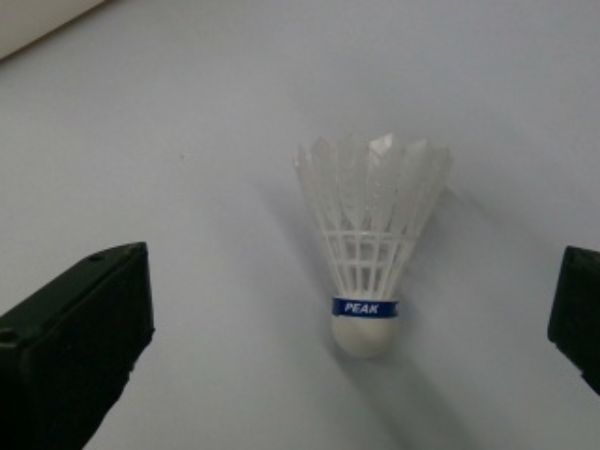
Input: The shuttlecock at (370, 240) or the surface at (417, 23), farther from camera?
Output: The surface at (417, 23).
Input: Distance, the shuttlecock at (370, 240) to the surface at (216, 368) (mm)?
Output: 83 mm.
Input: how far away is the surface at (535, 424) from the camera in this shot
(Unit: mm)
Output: 146 mm.
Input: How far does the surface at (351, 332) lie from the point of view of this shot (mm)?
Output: 149 mm.
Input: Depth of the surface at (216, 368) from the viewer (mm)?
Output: 167 mm.
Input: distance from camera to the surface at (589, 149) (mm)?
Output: 187 mm.
